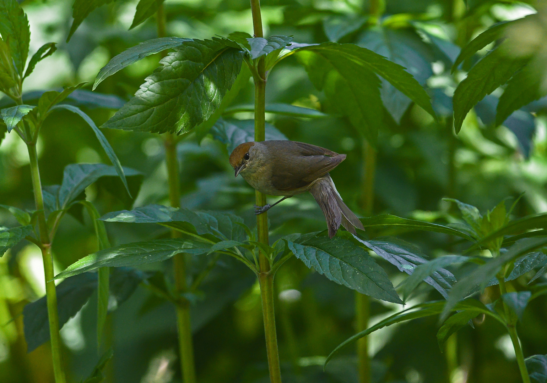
the small brown bird at pixel <294, 176> ↔ the serrated leaf at pixel <134, 254> distance	15.7 centimeters.
the surface at <210, 95> ↔ the surface at <471, 85> distance	20.9 centimeters.
the surface at <48, 221> ↔ the surface at <7, 16> distance	16.7 centimeters.
viewer distance to the small brown bird at pixel <294, 176>	60.2 centimeters.
range to the serrated leaf at pixel <134, 254>	52.0 centimeters.
